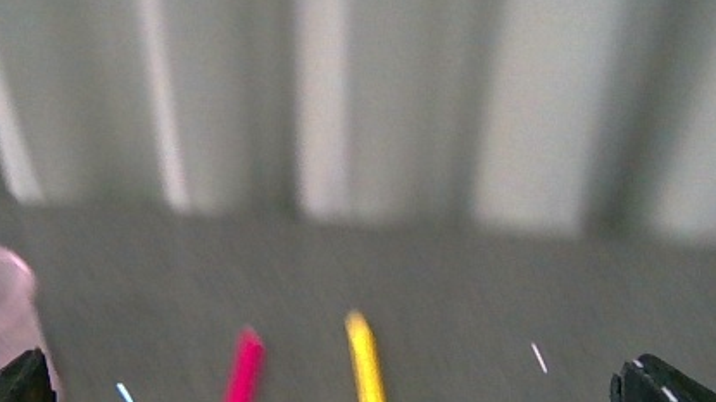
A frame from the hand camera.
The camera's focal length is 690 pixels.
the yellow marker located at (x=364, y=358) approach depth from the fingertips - 28.7 centimetres.
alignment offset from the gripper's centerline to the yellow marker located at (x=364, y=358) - Right 5.8 centimetres, down 25.1 centimetres.
